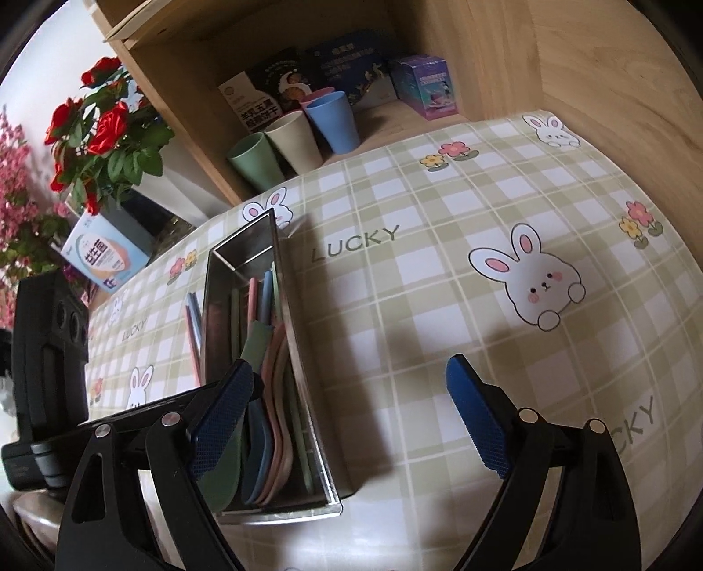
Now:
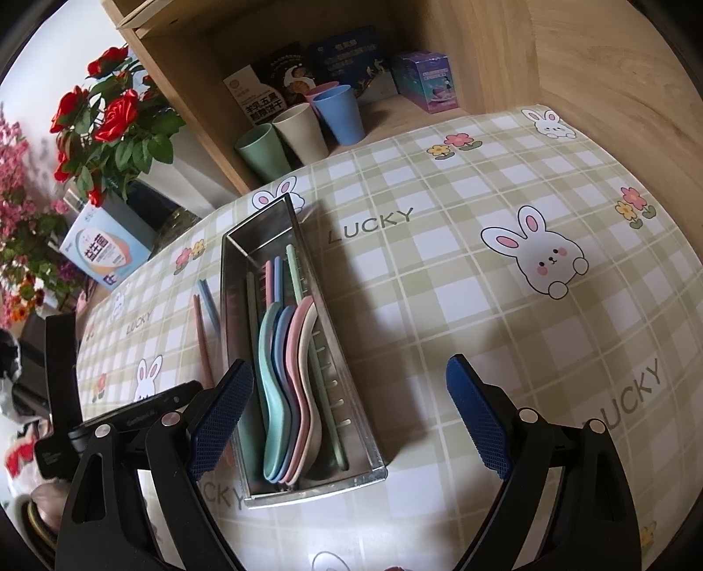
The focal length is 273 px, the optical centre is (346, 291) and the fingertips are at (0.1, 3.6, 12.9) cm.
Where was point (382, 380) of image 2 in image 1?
[352, 410]
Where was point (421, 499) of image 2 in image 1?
[384, 530]
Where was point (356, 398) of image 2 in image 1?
[322, 427]
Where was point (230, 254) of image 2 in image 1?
[216, 269]
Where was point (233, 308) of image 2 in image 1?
[215, 324]
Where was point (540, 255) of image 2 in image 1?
[532, 280]
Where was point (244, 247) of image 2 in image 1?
[231, 261]
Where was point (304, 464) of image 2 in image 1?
[276, 486]
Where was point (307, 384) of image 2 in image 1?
[281, 407]
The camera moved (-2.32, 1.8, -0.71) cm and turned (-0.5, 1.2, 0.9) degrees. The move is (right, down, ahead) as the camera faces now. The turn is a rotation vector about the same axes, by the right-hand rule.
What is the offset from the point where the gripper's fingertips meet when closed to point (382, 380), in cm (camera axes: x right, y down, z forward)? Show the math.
In image 1: (352, 410)
Lens distortion: small
With the camera's turn undone = (352, 410) rotated by (0.5, -1.2, -0.9) degrees = (348, 407)
Disparity in x = 348 - 382 = -34 px
Pixels from centre = 348 - 346 = 2 px
Depth = (focal length * move right - pixels from centre * move ahead) / disparity = (273 * (-2.32) - 2 * (-0.71)) / (-34) = (-633.36 - (-1.42)) / (-34) = -631.94 / (-34) = 18.6 cm
Right of the camera ≈ 2.5 cm
Down from the camera ≈ 6.3 cm
From the fingertips = (right, down, depth) - fingertips = (2.5, 6.3, 18.6) - (0.1, 3.6, 12.9) = (2.4, 2.7, 5.7) cm
Between the fingers? no
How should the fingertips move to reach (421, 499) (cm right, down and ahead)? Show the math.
In image 1: (384, 530)
Lens distortion: too large to triangulate
Estimated depth ≈ 12.8 cm
Right of the camera ≈ 4.6 cm
Down from the camera ≈ 12.9 cm
From the fingertips = (right, down, depth) - fingertips = (4.6, 12.9, 12.8) - (0.1, 3.6, 12.9) = (4.5, 9.3, -0.1) cm
Between the fingers? no
